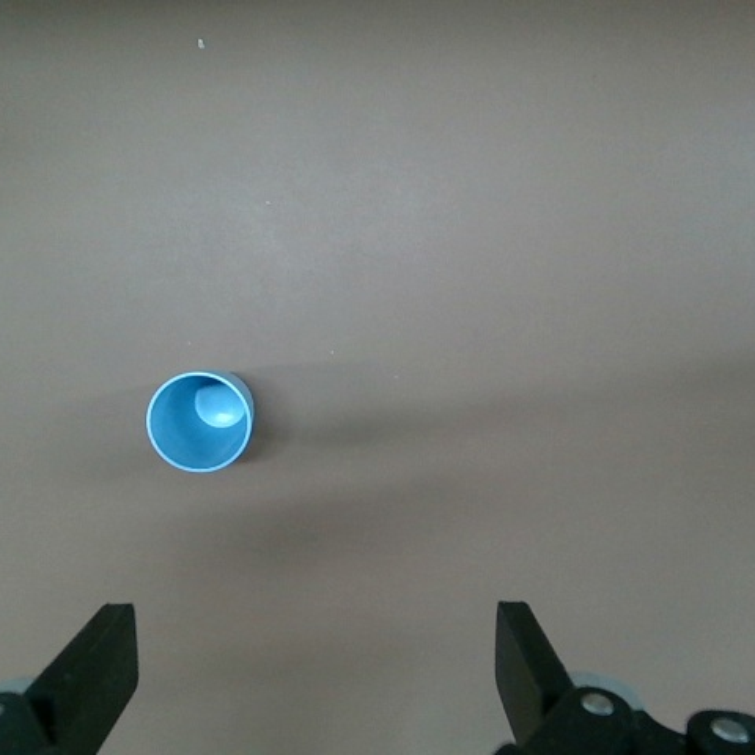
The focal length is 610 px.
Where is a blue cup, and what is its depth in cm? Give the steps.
Location: (200, 416)
Edges: (147, 422), (252, 422)
Apparent size = 252 - 147 = 105 px
Physical size ≈ 9.3 cm
Depth = focal length · physical size / apparent size = 610 · 9.3 / 105 = 54.0 cm
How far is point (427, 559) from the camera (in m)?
0.597
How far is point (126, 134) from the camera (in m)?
0.521
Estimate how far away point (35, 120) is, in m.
0.514
